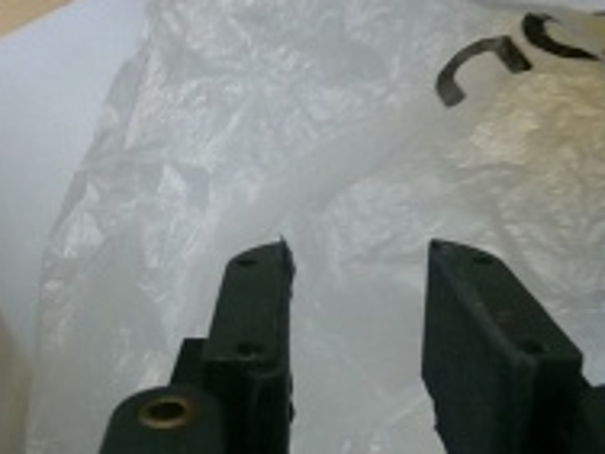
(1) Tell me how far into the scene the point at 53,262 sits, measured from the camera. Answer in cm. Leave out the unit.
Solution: 27.0
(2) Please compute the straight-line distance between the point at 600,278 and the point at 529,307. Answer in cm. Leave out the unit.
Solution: 16.7
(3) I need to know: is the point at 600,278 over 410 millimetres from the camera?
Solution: no
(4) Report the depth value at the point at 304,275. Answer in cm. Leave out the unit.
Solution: 25.3
